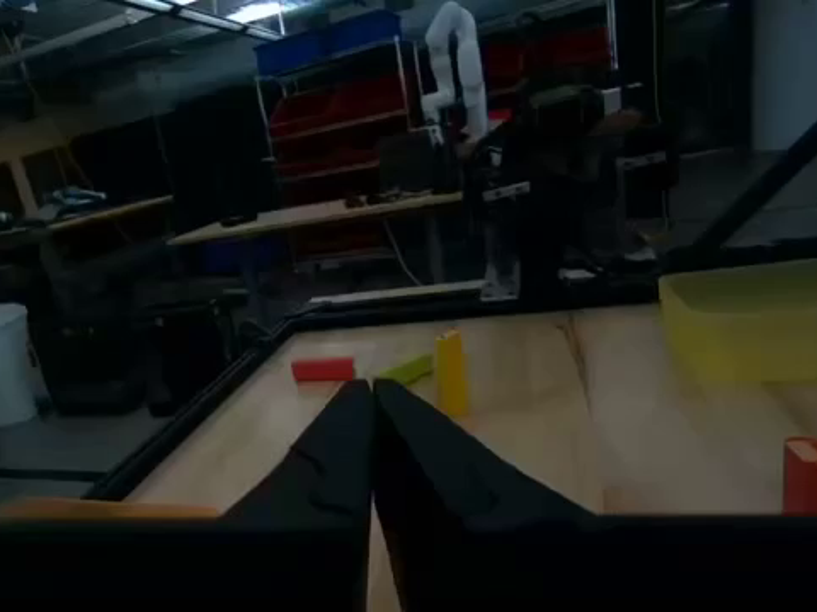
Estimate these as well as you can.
The yellow block at pixel (451, 376), as compared with the red bar block at pixel (811, 461), is found further to the left in the image.
Gripper direction (vertical, image) to get closer to the red bar block at pixel (811, 461): down.
the red bar block at pixel (811, 461) is the destination; in depth from the camera, the yellow block at pixel (451, 376) goes closer
